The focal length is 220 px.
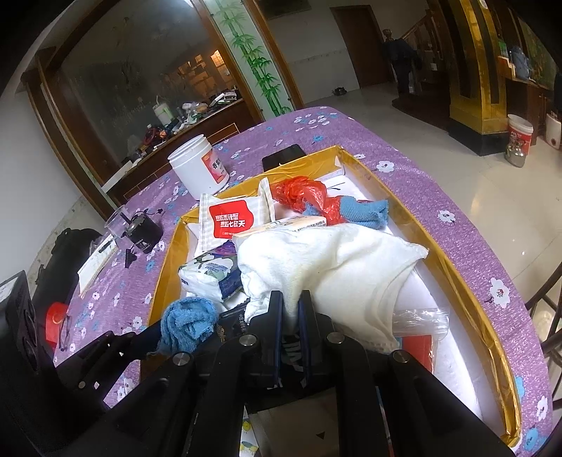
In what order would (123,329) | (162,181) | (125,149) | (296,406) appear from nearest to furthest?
(296,406)
(123,329)
(162,181)
(125,149)

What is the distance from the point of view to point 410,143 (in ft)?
5.271

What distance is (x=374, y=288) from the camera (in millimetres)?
120

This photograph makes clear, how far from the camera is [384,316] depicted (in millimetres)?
111

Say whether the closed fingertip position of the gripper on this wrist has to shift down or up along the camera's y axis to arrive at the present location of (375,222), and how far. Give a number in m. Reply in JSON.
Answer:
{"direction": "up", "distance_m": 0.052}

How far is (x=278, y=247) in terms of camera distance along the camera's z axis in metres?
0.117

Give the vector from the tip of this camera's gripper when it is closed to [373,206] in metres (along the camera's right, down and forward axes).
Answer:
(0.070, -0.065, 0.035)

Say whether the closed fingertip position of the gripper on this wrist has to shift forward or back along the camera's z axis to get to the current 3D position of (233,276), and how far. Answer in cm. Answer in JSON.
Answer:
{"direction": "forward", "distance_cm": 2.8}

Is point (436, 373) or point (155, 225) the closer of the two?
point (436, 373)

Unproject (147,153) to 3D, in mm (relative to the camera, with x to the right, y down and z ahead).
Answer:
(-891, -569, 1092)

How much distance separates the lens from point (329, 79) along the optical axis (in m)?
3.384

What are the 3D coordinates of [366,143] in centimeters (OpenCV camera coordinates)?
(12.6, -15.5, 29.9)

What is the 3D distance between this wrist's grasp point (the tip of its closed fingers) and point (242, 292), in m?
0.047

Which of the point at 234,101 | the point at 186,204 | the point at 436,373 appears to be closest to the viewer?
the point at 436,373

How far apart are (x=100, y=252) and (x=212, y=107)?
990 mm

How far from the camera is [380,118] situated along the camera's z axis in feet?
7.105

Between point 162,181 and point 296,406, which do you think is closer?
point 296,406

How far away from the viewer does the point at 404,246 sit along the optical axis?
0.130m

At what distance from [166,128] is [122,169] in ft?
1.523

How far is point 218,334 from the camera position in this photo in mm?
127

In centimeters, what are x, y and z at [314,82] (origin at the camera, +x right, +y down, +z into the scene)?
(54.6, -314.9, 338.2)

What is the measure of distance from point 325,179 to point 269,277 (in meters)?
0.189

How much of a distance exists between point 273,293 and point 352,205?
97 mm

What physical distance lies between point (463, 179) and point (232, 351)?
1.733 m

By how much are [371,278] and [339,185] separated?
0.515 ft

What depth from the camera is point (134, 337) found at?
0.121 meters

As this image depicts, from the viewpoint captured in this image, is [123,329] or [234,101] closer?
[123,329]
